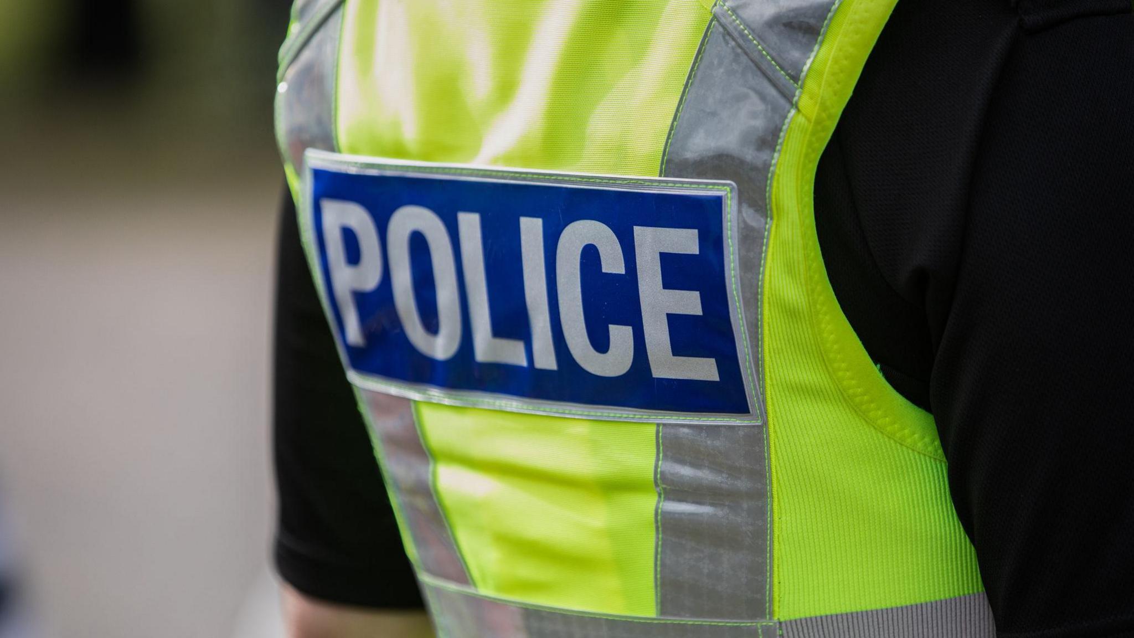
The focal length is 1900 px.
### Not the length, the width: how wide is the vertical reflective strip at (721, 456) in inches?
About 2.2 in.

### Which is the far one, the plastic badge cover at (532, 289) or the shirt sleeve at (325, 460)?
The shirt sleeve is further.

